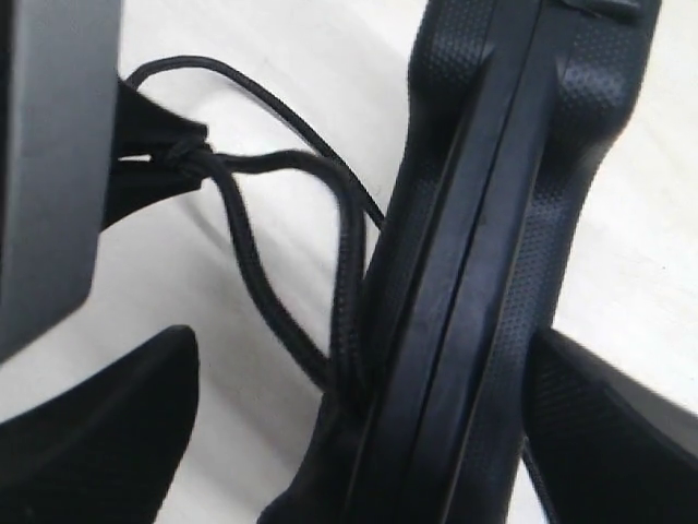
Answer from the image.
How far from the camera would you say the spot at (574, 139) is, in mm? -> Roughly 129 millimeters
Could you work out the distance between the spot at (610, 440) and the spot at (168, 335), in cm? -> Roughly 8 centimeters
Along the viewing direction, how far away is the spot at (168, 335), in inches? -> Roughly 4 inches
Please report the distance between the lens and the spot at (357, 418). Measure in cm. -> Roughly 13 centimeters
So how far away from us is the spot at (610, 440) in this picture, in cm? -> Roughly 9 centimeters
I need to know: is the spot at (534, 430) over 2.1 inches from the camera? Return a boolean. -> True
